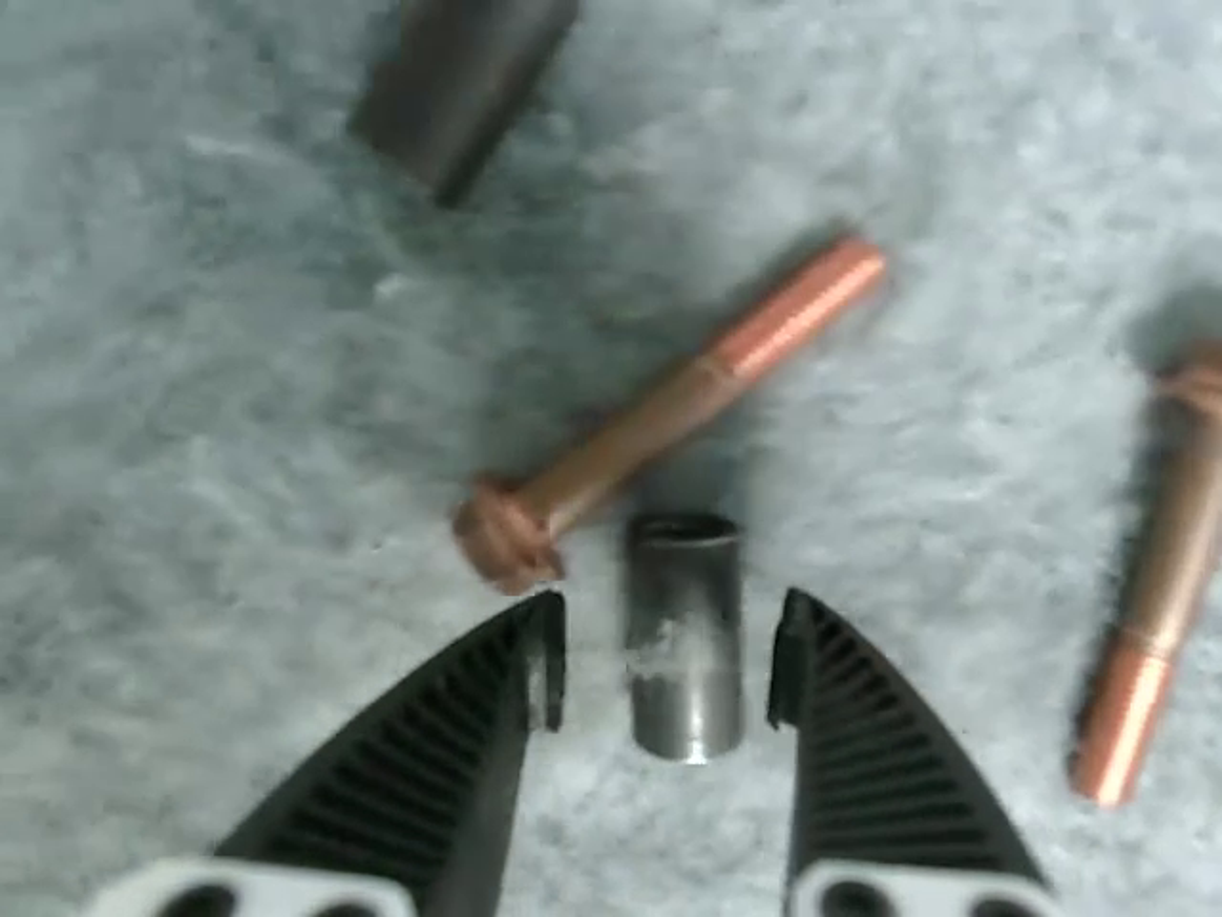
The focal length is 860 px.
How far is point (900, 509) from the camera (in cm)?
13.4
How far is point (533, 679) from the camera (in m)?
0.114
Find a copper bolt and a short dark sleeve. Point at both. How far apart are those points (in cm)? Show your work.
Copper bolt: at (669, 413), depth ≈ 12.3 cm
Short dark sleeve: at (686, 658), depth ≈ 12.5 cm
Gap in the image plane ≈ 3.5 cm
Depth gap = 12.5 - 12.3 = 0.2 cm
Distance = √(gap in the image plane² + depth gap²) = √(3.5² + 0.2²) = 3.5 cm
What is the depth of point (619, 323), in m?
0.130
